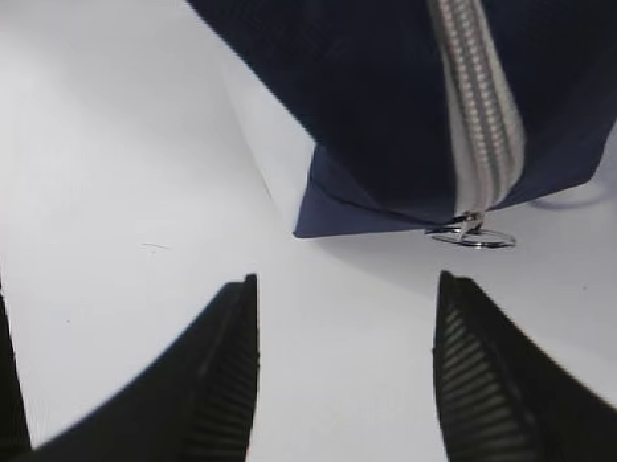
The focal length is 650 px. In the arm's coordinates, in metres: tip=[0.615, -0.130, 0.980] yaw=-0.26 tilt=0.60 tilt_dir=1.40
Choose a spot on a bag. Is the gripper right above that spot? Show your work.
Bag: at (452, 23)
Where the gripper would land: (359, 305)
Gap right in the image ≈ 0.021 m
Gap up in the image ≈ 0.054 m
Image right, in the arm's axes = (cos(yaw), sin(yaw)) = (cos(-0.26), sin(-0.26)) = (0.966, -0.257)
Image up, in the arm's axes = (-sin(yaw), cos(yaw)) = (0.257, 0.966)
Move = gap right × image right + gap up × image up = 0.021 × (0.966, -0.257) + 0.054 × (0.257, 0.966) = (0.034, 0.047) m
Target = tip + move = (0.615, -0.130) + (0.034, 0.047) = (0.649, -0.083) m
Length of the move = √(0.034² + 0.047²) = 0.058 m
Lined up (within 0.02 m)? 0.058 ≥ 0.02, so no
